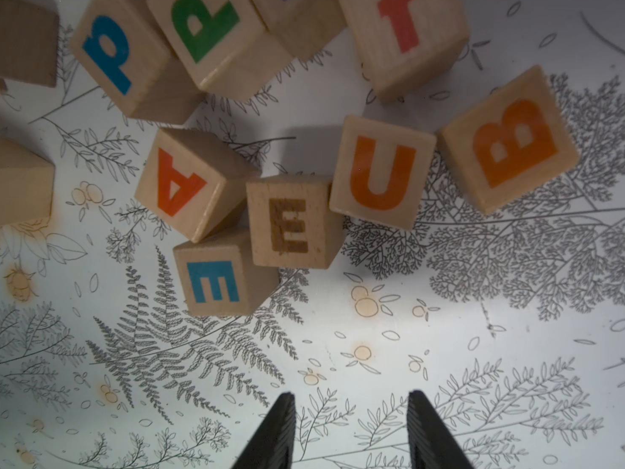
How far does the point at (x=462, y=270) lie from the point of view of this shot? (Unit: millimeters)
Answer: 118
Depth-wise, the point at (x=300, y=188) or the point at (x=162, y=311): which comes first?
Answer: point at (x=300, y=188)
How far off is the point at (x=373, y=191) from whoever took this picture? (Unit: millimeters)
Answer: 93
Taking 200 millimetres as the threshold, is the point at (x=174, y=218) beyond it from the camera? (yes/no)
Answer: no
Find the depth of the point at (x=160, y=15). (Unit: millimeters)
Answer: 100
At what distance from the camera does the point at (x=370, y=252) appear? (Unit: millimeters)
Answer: 128
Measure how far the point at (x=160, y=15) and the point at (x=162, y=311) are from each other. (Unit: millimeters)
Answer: 132
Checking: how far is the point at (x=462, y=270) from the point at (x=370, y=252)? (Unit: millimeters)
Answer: 41
